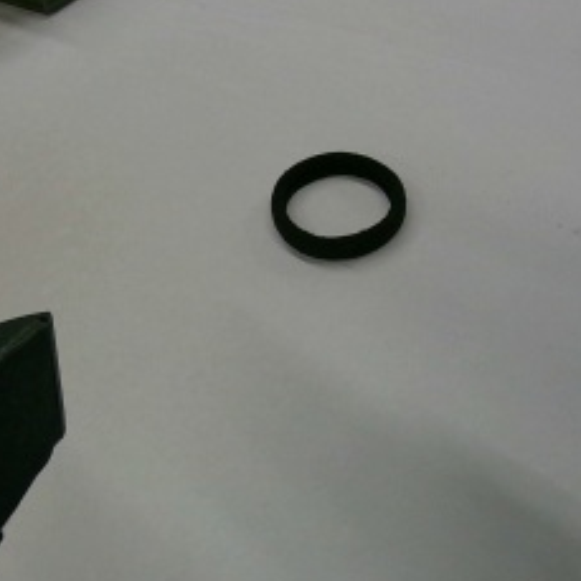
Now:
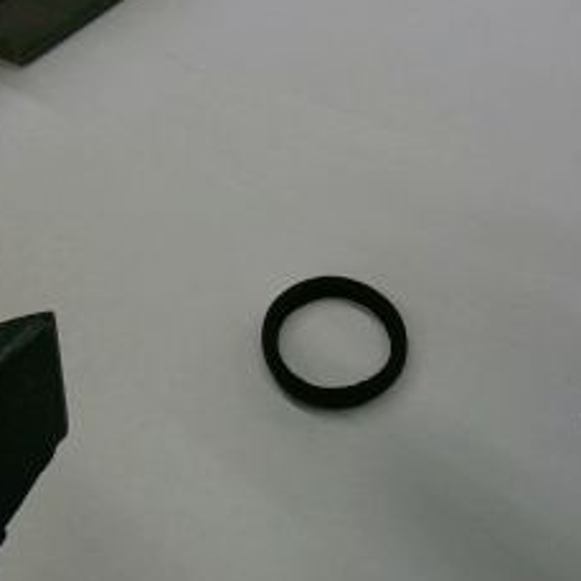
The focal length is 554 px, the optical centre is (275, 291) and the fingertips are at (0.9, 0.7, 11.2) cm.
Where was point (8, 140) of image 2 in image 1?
[36, 74]
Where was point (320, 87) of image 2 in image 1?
[327, 12]
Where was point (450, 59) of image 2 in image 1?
out of view
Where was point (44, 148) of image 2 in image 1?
[69, 78]
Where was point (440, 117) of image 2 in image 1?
[440, 29]
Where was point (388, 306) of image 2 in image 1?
[388, 173]
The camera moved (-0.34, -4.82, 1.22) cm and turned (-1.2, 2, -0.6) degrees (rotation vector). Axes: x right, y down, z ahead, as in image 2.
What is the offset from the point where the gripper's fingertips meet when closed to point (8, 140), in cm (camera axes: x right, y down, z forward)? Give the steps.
In image 1: (36, 74)
Lens distortion: small
Corrected for the turn = (36, 74) rotated by (1.2, -2, 0.6) degrees = (13, 54)
Disparity in y = 54 − 140 = -86 px
Pixels from centre = 54 − 291 = -237 px
Depth = (focal length × move down − pixels from centre × move ahead) ÷ disparity = (554 × (-4.82) − (-237) × 1.22) ÷ (-86) = (-2670.28 − (-289.14)) ÷ (-86) = -2381.14 ÷ (-86) = 27.7 cm
Right of the camera ≈ -13.5 cm
Down from the camera ≈ -7.6 cm
From the fingertips = (right, down, depth) − fingertips = (-13.5, -7.6, 27.7) − (0.9, 0.7, 11.2) = (-14.4, -8.3, 16.5) cm
If I closed now, would that point be between the fingertips? no
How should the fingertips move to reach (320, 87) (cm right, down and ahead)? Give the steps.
In image 1: (327, 12)
Lens distortion: small
Corrected for the turn = (327, 12) rotated by (1.2, -2, 0.6) degrees = (311, -1)
Disparity in y = -1 − 87 = -88 px
Pixels from centre = -1 − 291 = -292 px
Depth = (focal length × move down − pixels from centre × move ahead) ÷ disparity = (554 × (-4.82) − (-292) × 1.22) ÷ (-88) = (-2670.28 − (-356.24)) ÷ (-88) = -2314.04 ÷ (-88) = 26.3 cm
Right of the camera = (x − centre x) × depth ÷ focal length = (320 − 275) × 26.3 ÷ 554 = 2.1 cm
Down from the camera = (y − centre y) × depth ÷ focal length = (87 − 291) × 26.3 ÷ 554 = -9.7 cm
From the fingertips = (right, down, depth) − fingertips = (2.1, -9.7, 26.3) − (0.9, 0.7, 11.2) = (1.2, -10.4, 15.1) cm
If I closed now, would that point be between the fingertips? no
